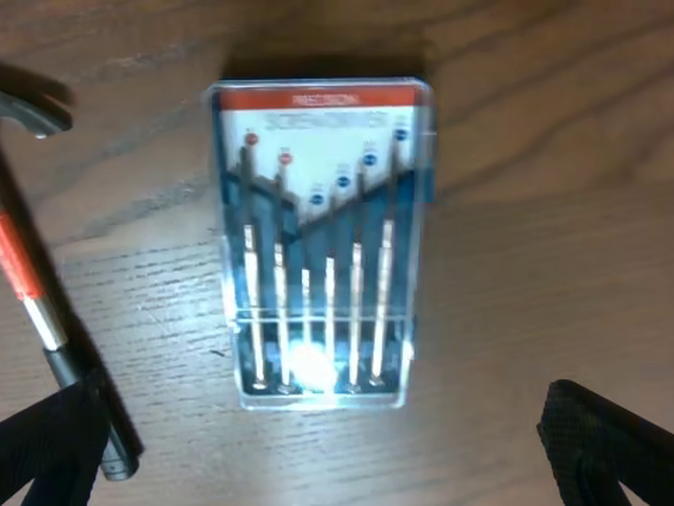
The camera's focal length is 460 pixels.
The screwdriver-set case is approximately 72 mm in width.
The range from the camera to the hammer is 166 mm.
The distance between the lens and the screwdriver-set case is 169 mm.
